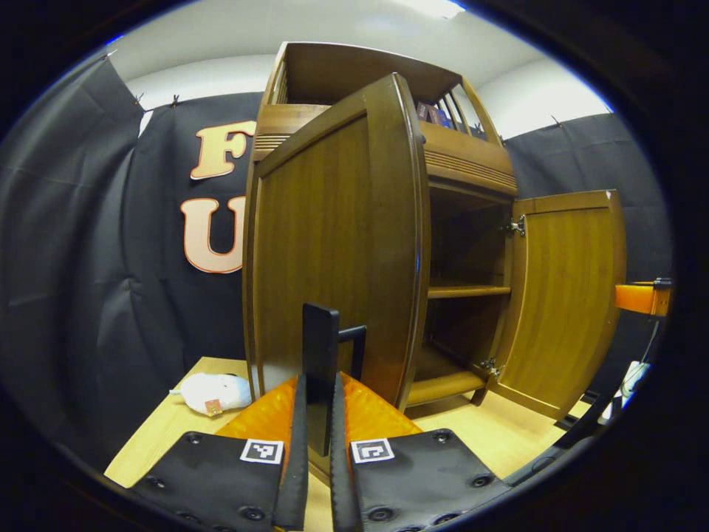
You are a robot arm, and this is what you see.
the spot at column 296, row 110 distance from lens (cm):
33.1
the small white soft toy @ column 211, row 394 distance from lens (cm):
40.8
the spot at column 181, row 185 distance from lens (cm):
71.7
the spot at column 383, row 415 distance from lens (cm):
8.6
